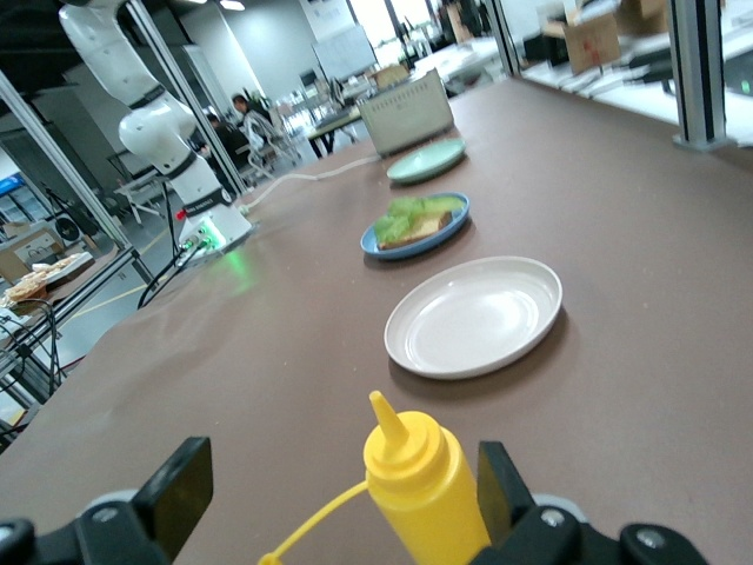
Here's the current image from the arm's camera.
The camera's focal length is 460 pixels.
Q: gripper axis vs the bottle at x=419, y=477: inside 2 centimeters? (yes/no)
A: no
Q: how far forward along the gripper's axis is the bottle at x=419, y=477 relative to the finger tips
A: 26 millimeters
